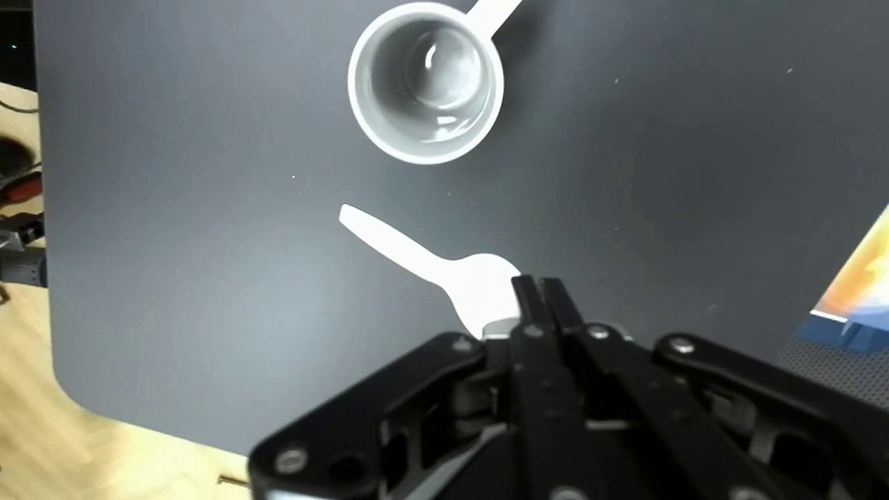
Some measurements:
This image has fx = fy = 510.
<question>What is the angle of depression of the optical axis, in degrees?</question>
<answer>65</answer>
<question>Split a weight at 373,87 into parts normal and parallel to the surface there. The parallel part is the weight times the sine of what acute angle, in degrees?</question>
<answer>86</answer>
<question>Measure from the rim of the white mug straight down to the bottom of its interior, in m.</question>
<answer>0.125</answer>
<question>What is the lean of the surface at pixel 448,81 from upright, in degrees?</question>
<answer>88</answer>
